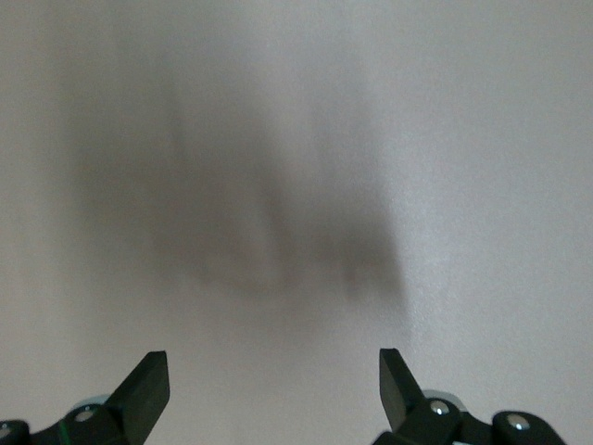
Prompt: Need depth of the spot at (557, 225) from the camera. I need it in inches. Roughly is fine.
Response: 8 inches

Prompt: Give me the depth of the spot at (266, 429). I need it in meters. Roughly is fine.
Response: 0.23 meters

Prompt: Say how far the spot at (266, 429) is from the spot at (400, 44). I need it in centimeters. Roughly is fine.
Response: 26 centimeters

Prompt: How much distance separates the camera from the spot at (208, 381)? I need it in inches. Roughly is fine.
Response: 9 inches

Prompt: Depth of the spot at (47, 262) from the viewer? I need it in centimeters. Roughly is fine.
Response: 25 centimeters

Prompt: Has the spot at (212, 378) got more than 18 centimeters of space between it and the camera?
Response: yes

